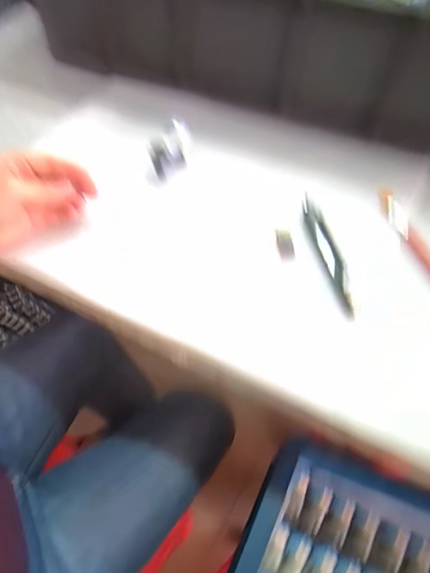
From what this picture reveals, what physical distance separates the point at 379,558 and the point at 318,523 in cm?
7.2

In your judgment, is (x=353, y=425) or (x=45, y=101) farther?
(x=45, y=101)

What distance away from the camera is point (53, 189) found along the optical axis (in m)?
0.340

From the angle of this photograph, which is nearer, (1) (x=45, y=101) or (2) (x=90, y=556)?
(2) (x=90, y=556)

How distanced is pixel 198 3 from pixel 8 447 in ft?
1.780

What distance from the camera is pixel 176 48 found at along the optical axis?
48.9 centimetres

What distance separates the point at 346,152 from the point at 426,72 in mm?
85

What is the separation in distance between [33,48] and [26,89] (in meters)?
0.107

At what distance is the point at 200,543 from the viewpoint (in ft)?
2.614

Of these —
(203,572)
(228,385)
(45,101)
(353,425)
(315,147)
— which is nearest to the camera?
(353,425)

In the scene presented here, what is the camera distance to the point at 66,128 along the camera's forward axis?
19.67 inches

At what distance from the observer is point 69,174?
343mm

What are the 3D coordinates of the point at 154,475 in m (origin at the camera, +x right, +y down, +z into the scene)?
(-0.077, 0.236, 0.388)

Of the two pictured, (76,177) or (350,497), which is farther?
(350,497)

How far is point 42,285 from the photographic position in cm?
33.7

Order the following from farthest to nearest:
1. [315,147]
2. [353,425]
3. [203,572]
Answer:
1. [203,572]
2. [315,147]
3. [353,425]

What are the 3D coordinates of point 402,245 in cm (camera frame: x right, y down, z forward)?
(17.1, -2.7, 37.9)

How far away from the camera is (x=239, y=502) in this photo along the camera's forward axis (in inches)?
30.79

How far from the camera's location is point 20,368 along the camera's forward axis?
1.604 feet

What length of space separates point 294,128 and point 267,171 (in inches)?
2.50

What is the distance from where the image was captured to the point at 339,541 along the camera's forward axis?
0.376 metres

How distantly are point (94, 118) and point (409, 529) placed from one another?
2.073 ft

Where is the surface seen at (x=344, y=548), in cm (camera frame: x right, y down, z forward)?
(14.9, 30.8, 37.2)
